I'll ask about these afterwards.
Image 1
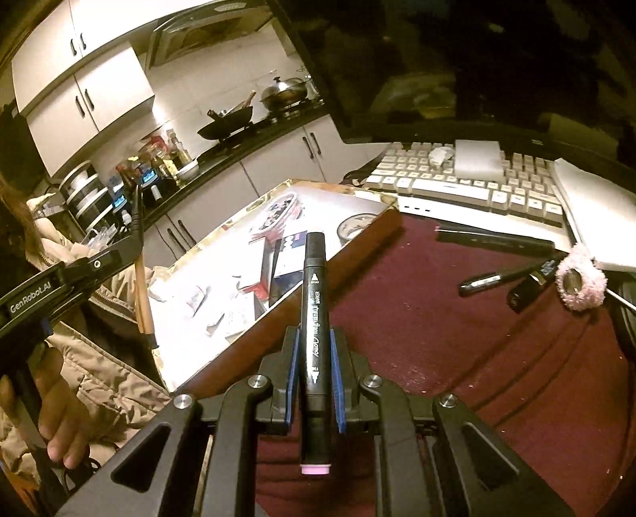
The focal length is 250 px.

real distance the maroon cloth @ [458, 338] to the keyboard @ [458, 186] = 18.9 cm
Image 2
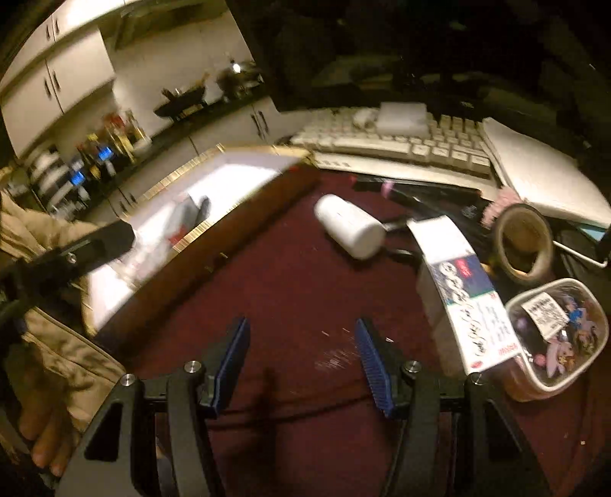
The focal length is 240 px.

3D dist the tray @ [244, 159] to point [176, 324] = 28.7 cm
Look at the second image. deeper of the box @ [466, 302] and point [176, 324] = point [176, 324]
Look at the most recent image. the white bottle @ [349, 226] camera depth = 16.5 cm
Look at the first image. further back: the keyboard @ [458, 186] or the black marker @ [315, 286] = the keyboard
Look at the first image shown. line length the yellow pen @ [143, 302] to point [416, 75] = 41.3 cm
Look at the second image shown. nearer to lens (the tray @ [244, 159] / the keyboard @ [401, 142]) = the keyboard
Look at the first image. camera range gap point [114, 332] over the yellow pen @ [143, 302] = 22.3 cm
